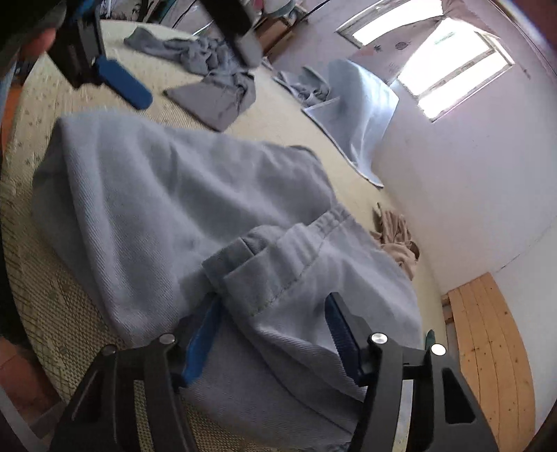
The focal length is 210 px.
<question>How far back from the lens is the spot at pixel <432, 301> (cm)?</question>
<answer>approx. 85.0 centimetres</answer>
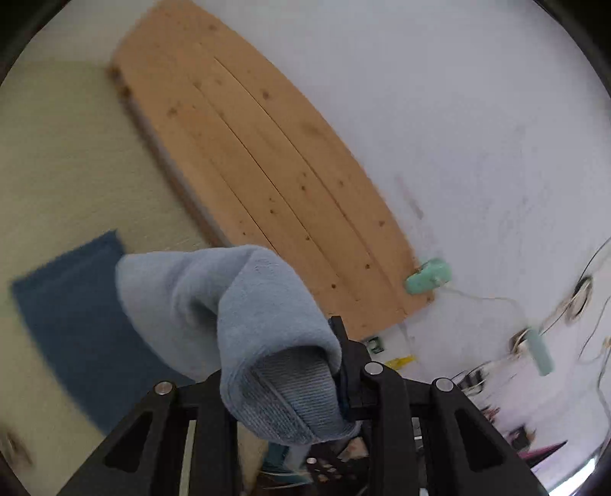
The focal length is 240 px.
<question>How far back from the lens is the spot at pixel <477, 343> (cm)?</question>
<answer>approx. 61.1 centimetres</answer>
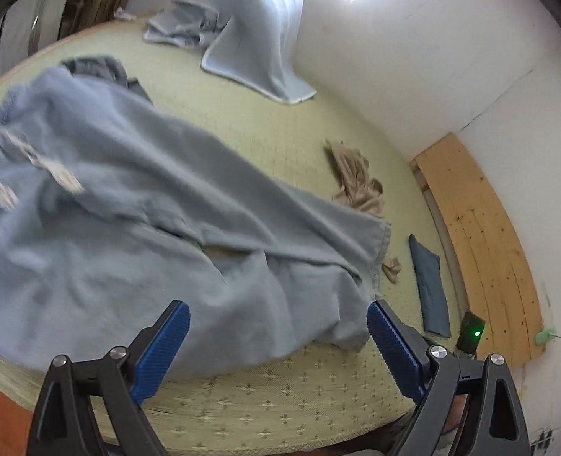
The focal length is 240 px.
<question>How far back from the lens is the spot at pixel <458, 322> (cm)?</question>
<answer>approx. 84.5 centimetres</answer>
